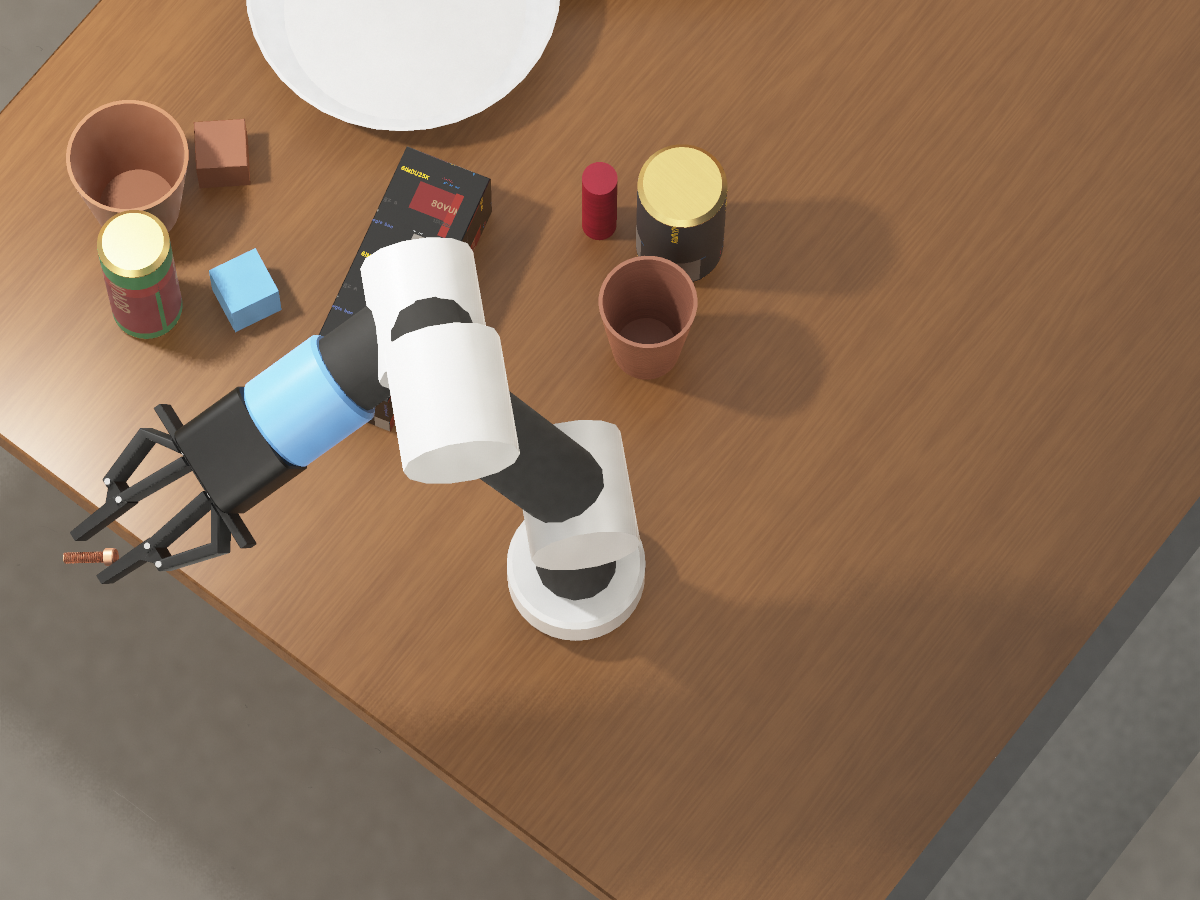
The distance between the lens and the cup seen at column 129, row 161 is 3.8 m.
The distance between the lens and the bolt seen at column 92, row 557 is 3.5 m.
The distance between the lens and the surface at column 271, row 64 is 3.8 m.
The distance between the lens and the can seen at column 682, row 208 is 3.7 m.
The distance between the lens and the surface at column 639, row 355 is 3.7 m.
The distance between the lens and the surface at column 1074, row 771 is 3.5 m.
